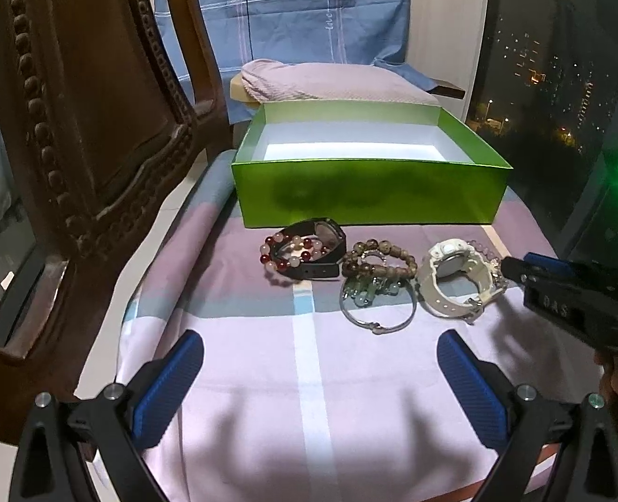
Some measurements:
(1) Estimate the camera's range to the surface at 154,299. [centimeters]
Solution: 17.0 centimeters
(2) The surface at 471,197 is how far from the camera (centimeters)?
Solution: 25.3 centimeters
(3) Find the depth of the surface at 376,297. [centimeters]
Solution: 21.8 centimeters
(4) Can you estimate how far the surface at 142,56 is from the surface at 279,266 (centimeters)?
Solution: 21.7 centimeters
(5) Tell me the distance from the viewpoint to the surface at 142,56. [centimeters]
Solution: 16.9 centimeters
